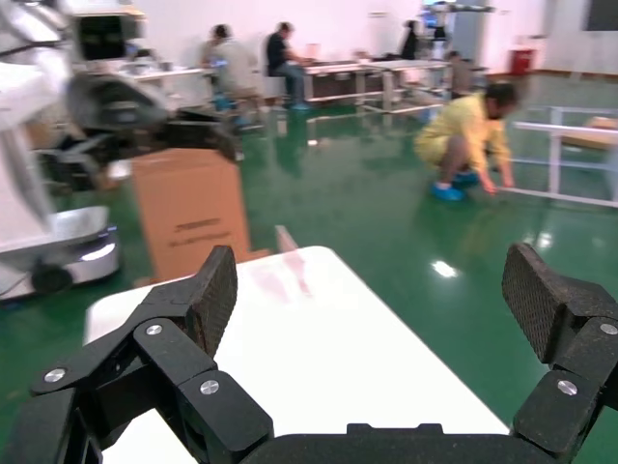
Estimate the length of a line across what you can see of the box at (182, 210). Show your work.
Physical span ≈ 34.5 cm
Endpoints: (142, 221), (241, 196)
Span in pixels = √((241 - 142)² + (221 - 196)²) = 102 px
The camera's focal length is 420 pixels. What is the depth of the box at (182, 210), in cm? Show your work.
Depth = focal length × physical span / span in pixels = 420 × 34.5 / 102 = 142.1 cm
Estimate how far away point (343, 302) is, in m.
0.89
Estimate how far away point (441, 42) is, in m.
5.70
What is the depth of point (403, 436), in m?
0.07
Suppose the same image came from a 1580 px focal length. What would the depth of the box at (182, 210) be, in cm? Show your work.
Depth = focal length × physical span / span in pixels = 1580 × 34.5 / 102 = 534.4 cm
